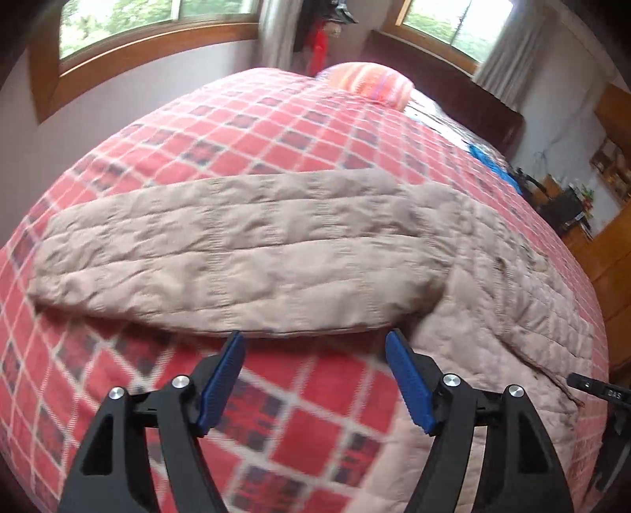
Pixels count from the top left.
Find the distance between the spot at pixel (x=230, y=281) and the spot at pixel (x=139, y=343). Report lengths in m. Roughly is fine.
around 0.09 metres
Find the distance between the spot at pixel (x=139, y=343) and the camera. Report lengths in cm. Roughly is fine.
around 14 centimetres
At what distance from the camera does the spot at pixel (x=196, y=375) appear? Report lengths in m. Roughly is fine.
around 0.08 metres
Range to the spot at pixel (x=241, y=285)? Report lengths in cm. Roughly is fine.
around 18 centimetres
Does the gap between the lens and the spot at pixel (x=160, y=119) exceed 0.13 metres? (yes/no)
yes
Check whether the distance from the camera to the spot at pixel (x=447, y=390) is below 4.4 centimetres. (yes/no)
no
